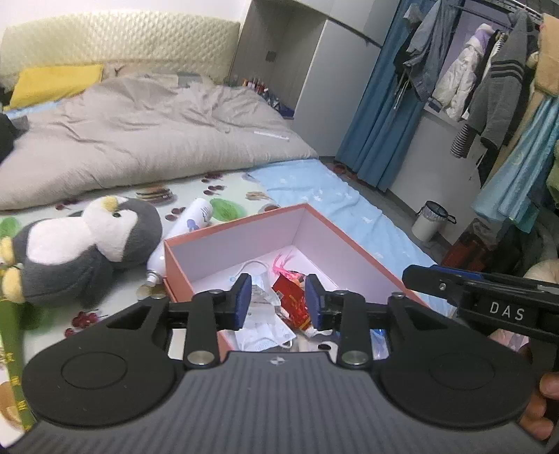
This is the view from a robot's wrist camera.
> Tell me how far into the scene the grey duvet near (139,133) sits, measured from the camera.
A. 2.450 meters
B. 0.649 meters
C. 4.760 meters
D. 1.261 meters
B. 0.649 meters
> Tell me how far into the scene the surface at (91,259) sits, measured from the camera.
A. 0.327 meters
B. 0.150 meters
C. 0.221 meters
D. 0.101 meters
A. 0.327 meters
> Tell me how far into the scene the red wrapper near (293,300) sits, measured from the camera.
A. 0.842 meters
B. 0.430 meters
B. 0.430 meters
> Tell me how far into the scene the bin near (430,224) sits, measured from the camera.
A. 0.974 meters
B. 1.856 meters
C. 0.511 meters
B. 1.856 meters
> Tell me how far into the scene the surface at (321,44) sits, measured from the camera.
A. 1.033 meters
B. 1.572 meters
B. 1.572 meters
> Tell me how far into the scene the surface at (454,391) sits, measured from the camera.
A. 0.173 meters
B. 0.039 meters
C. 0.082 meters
B. 0.039 meters
